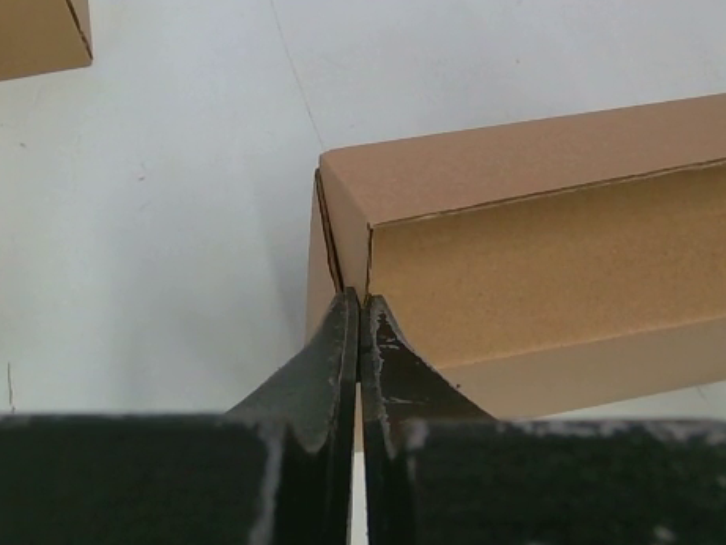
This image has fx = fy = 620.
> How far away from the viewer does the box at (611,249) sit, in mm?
201
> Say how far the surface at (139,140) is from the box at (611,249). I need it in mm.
290
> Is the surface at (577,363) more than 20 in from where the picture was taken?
no
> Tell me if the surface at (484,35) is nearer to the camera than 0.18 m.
no
